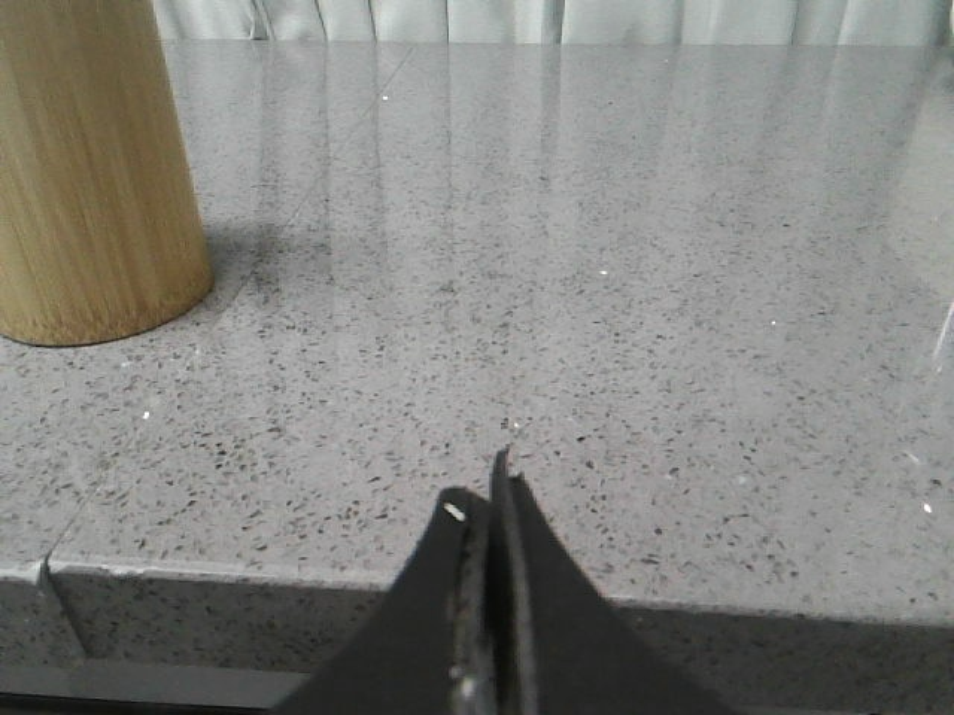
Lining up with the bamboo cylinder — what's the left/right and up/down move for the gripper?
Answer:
Left: 0.129 meters, up: 0.009 meters
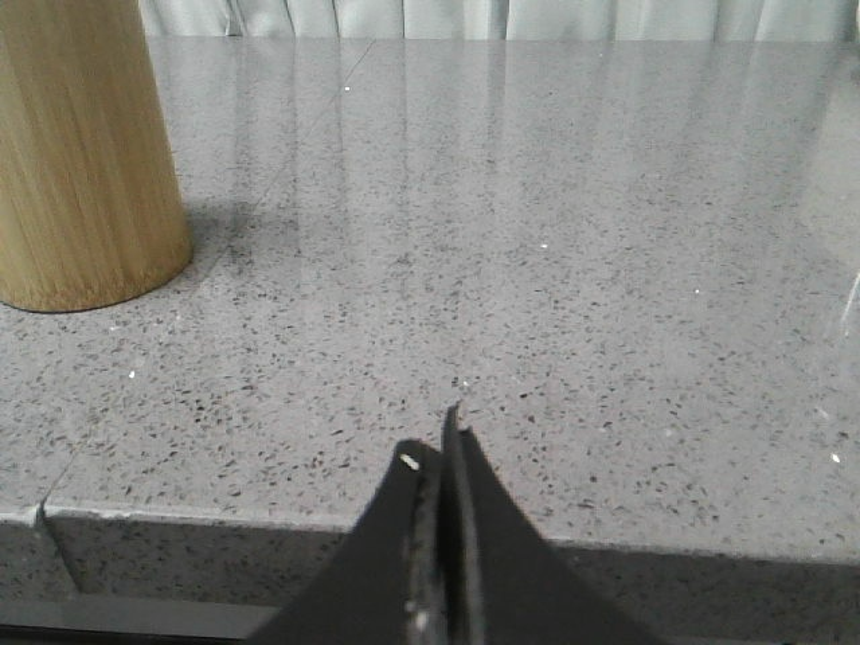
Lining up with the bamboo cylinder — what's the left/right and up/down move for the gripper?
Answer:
Left: 0.129 meters, up: 0.011 meters
